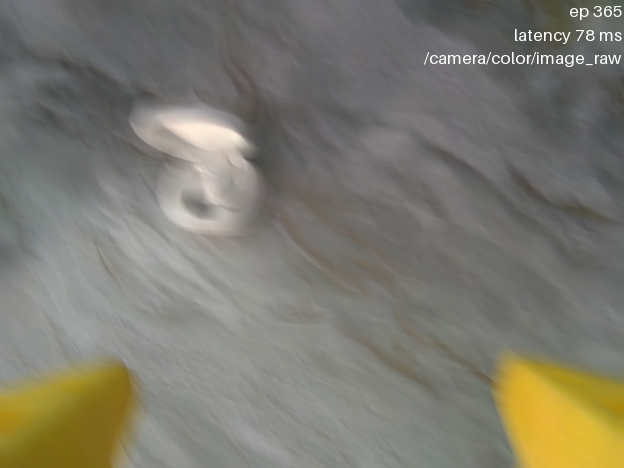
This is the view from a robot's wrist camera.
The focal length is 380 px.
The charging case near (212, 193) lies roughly 0.12 m from the fingertips.
